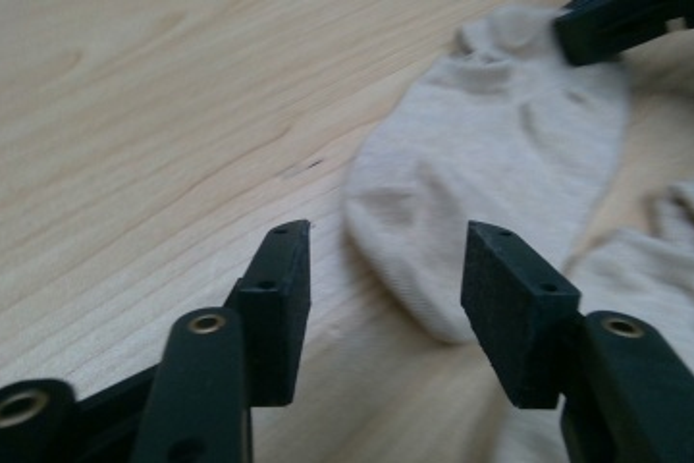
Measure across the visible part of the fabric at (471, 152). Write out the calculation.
Real size ≈ 8.9 cm
Opposite edges: (405, 95), (574, 241)
Size in pixels = √((574 − 405)² + (241 − 95)²) = 223 px
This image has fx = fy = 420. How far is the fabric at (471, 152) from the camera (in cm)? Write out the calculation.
Depth = focal length × real size / size in pixels = 420 × 8.9 / 223 = 16.8 cm
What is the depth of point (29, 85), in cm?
17.4
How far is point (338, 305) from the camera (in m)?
0.132
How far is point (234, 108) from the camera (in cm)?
17.3
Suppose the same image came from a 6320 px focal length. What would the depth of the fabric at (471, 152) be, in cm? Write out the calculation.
Depth = focal length × real size / size in pixels = 6320 × 8.9 / 223 = 252.2 cm
